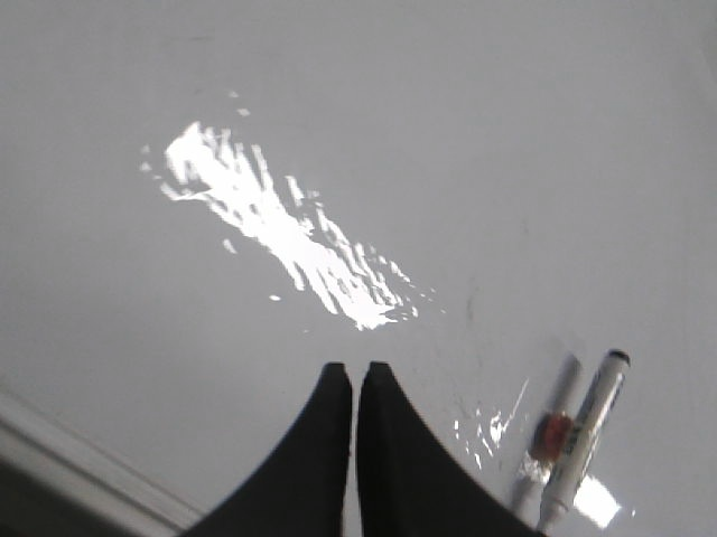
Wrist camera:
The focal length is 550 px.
Need depth of the marker seen at (580, 444) from the camera.
A: 151 millimetres B: 660 millimetres C: 72 millimetres D: 315 millimetres
D
How far apart sideways are the gripper tips and the marker seen at (580, 444), and in what direction?
A: 128 millimetres left B: 128 millimetres right
B
Vertically, in the tool's frame, how far is it from the tool tip's line to the marker seen at (580, 444)?
A: 144 millimetres up B: 144 millimetres down
B
